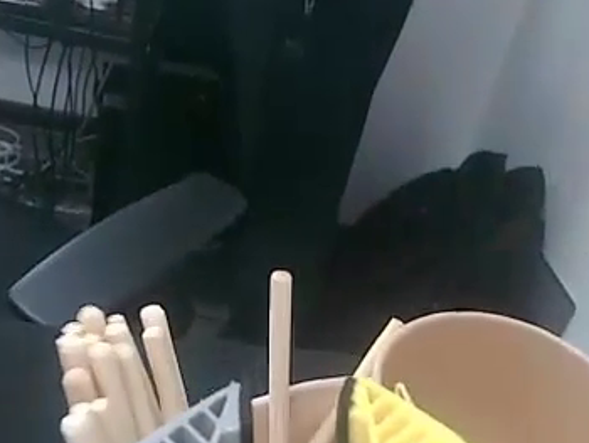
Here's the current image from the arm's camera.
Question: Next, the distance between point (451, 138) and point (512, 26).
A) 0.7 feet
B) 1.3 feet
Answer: A

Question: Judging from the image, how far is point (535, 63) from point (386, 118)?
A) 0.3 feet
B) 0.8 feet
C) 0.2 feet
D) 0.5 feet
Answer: B

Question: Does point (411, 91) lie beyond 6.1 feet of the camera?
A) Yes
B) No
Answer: B

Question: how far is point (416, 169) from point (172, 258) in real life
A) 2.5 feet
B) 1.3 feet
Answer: A

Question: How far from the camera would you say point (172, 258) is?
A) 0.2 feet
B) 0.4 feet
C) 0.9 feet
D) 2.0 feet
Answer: D

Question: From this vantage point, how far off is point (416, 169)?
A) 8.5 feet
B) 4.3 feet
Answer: B

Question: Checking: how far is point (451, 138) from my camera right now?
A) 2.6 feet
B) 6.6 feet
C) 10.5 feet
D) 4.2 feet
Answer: D

